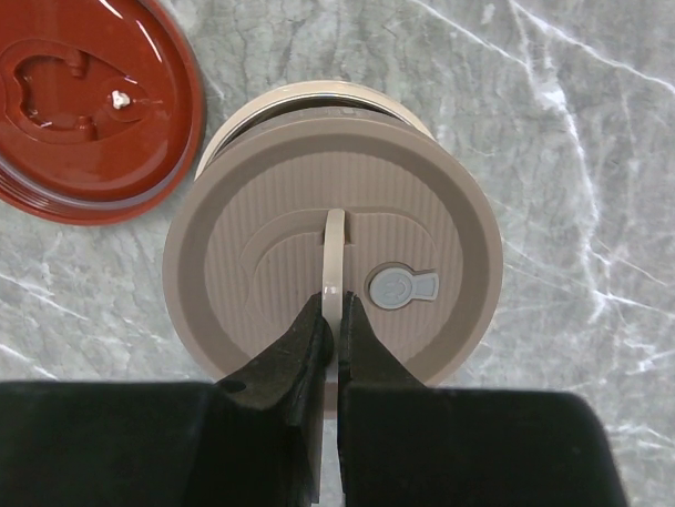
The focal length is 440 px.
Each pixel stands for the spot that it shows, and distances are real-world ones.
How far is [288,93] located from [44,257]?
6.76 inches

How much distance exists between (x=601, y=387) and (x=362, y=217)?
267mm

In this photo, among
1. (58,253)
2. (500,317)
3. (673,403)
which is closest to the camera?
(58,253)

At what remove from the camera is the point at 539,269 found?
0.859 ft

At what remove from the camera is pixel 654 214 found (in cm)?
25.2

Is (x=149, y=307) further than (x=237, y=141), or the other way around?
(x=149, y=307)

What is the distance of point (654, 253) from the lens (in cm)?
26.3

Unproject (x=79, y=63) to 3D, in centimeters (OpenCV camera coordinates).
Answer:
(-11.5, -8.5, 19.5)

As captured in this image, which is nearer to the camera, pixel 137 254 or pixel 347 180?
pixel 347 180

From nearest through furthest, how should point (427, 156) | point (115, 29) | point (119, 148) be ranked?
point (427, 156) → point (115, 29) → point (119, 148)

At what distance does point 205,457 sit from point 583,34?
254 millimetres

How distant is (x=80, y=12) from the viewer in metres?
0.19

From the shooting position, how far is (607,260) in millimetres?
263

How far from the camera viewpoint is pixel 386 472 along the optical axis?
1.17 inches

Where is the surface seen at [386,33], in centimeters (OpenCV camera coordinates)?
(2.3, -10.5, 20.5)

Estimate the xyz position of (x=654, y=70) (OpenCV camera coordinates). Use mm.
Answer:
(166, -96, 219)

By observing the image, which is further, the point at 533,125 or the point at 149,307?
the point at 149,307

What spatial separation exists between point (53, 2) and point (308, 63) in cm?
11.0

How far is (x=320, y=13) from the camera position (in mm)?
200

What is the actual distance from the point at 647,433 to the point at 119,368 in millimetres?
383

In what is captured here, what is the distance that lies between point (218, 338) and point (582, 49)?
0.22m

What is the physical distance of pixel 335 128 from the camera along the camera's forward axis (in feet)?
0.42

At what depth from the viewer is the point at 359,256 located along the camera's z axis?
144 mm
